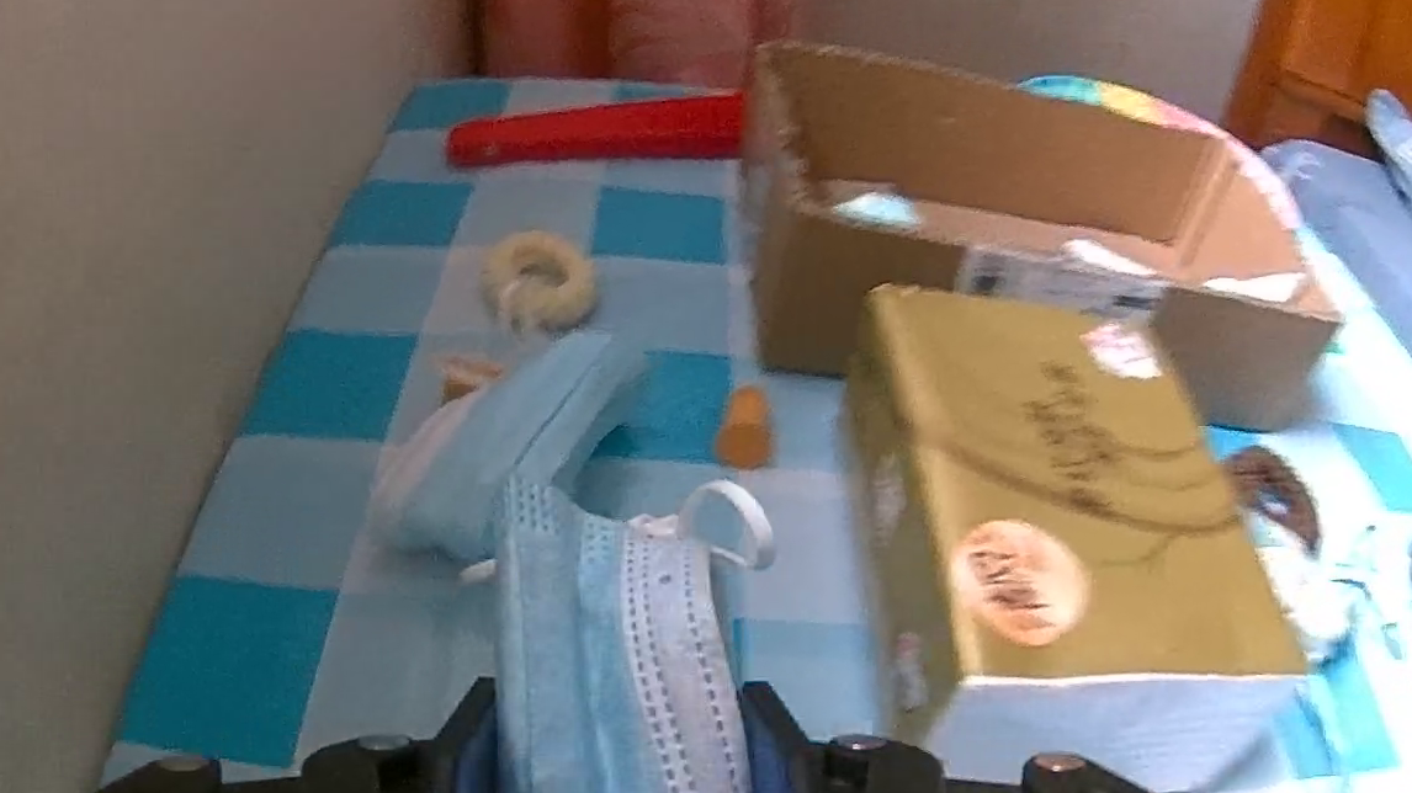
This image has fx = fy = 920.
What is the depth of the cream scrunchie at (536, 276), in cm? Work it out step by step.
True size ≈ 4.1 cm
Edges: (482, 281), (595, 281)
Apparent size = 595 - 482 = 113 px
Depth = focal length × true size / apparent size = 920 × 4.1 / 113 = 33.4 cm
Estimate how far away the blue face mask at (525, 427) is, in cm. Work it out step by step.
True size ≈ 8.6 cm
Edges: (396, 544), (621, 341)
Apparent size = √((621 - 396)² + (544 - 341)²) = 303 px
Depth = focal length × true size / apparent size = 920 × 8.6 / 303 = 26.1 cm
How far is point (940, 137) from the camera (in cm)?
37.1
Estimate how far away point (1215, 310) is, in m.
0.270
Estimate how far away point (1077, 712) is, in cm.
17.2
